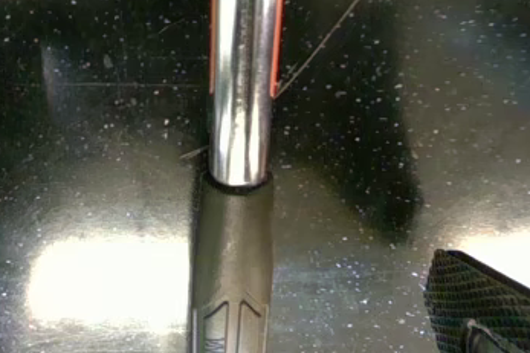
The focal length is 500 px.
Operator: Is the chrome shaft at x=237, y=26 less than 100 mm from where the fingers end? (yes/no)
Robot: Yes
